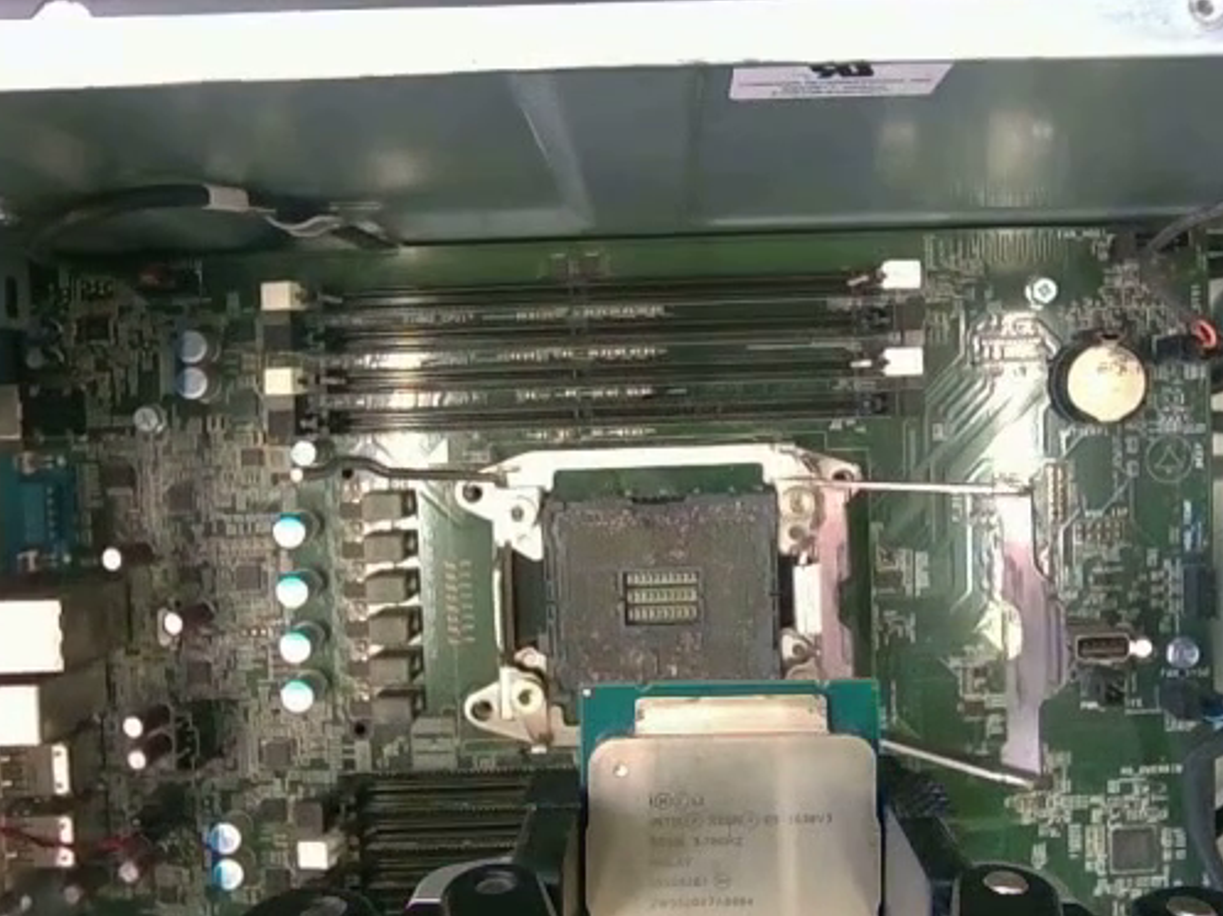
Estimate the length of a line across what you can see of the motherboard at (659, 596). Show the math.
Real size ~ 28.1 cm
Edge pixels: (122, 614), (1209, 578)
Apparent size = sqrt((1209 - 122)**2 + (614 - 578)**2) = 1088 px
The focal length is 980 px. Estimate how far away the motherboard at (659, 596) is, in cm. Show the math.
Distance from the camera = focal length * real size / apparent size = 980 * 28.1 / 1088 = 25.3 cm
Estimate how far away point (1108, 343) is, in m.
0.24
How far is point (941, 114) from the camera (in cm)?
15.7
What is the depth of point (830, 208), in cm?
23.0
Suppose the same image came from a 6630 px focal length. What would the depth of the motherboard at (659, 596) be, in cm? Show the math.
Distance from the camera = focal length * real size / apparent size = 6630 * 28.1 / 1088 = 171.2 cm
